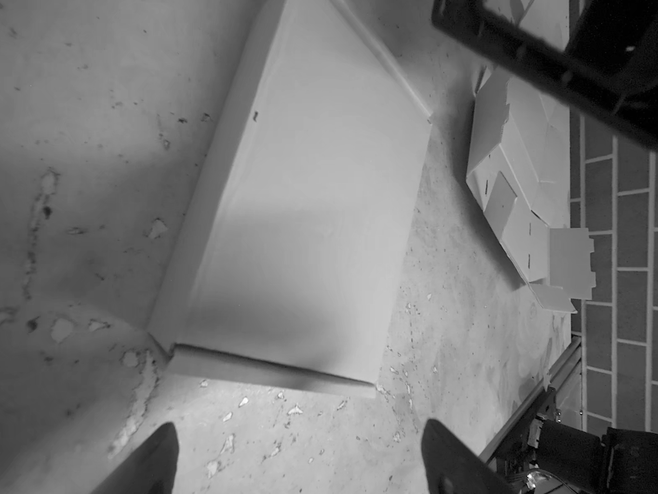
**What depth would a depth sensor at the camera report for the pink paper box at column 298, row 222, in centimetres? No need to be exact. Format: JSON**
{"estimate_cm": 11}

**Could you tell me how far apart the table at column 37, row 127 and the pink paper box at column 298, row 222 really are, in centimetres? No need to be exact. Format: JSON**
{"estimate_cm": 10}

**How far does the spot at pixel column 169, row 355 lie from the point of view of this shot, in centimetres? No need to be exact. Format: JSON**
{"estimate_cm": 8}

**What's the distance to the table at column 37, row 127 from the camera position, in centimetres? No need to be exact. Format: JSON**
{"estimate_cm": 9}

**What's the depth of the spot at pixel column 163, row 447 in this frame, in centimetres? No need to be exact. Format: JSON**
{"estimate_cm": 7}

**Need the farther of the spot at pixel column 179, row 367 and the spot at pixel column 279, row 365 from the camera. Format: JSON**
{"estimate": "spot at pixel column 279, row 365"}

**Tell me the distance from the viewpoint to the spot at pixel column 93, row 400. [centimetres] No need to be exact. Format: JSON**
{"estimate_cm": 10}

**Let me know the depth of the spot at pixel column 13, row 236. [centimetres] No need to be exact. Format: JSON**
{"estimate_cm": 9}

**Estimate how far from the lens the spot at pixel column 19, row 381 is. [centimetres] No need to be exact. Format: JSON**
{"estimate_cm": 8}

